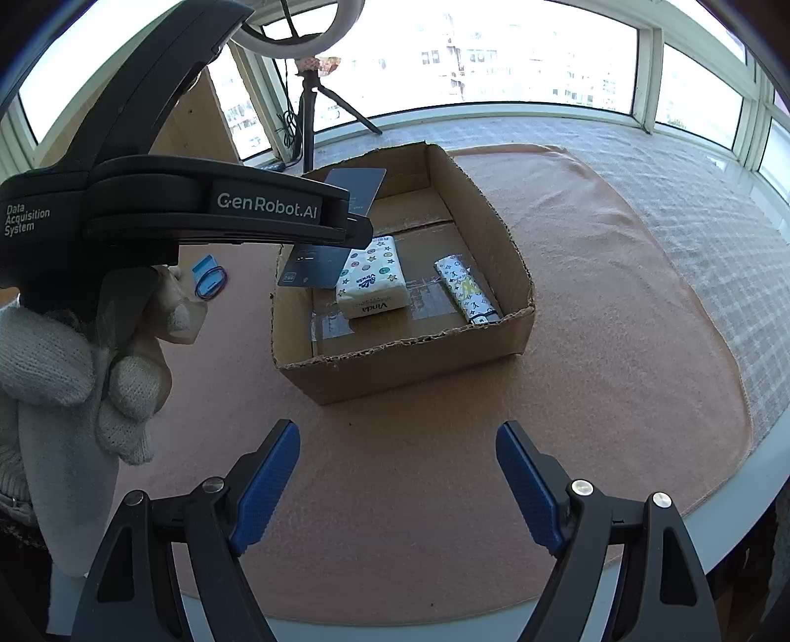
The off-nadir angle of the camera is 37 deg.
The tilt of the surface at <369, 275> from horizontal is 4 deg.
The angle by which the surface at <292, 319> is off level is 86 deg.
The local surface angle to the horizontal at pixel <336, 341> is 3 deg.
